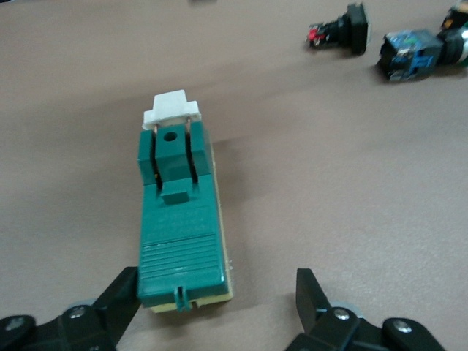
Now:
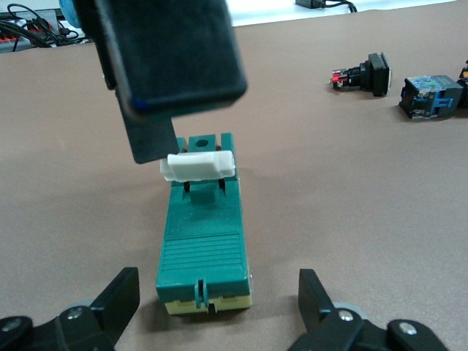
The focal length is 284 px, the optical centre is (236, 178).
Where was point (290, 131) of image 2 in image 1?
[266, 102]
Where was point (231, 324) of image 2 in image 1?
[214, 317]
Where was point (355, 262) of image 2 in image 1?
[330, 245]
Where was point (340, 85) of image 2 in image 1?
[317, 43]
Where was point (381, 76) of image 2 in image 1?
[359, 32]
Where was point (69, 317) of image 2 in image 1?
on the gripper
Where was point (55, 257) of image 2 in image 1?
[36, 262]
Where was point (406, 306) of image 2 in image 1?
[374, 286]
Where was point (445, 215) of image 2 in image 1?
[416, 189]
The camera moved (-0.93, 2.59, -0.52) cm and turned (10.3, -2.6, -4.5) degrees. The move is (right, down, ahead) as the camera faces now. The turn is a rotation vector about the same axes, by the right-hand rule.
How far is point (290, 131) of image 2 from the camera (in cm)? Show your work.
Match in image 1: (266, 102)
Lens distortion: small
Without the rotation = (266, 102) rotated by (-10.3, 2.6, 4.5) degrees = (282, 157)
Parallax in y = 157 − 131 = 26 px
Pixels from centre = 157 − 178 = -21 px
Depth = (focal length × move down − pixels from centre × move ahead) / parallax = (284 × 2.59 − (-21) × (-0.52)) / 26 = (735.56 − 10.92) / 26 = 724.64 / 26 = 27.9 cm
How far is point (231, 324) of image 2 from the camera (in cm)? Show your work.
Match in image 1: (214, 317)
Lens distortion: small
Without the rotation = (214, 317) rotated by (-10.3, 2.6, 4.5) degrees = (211, 384)
Parallax in y = 384 − 324 = 60 px
Pixels from centre = 384 − 178 = 206 px
Depth = (focal length × move down − pixels from centre × move ahead) / parallax = (284 × 2.59 − 206 × (-0.52)) / 60 = (735.56 − (-107.12)) / 60 = 842.68 / 60 = 14.0 cm
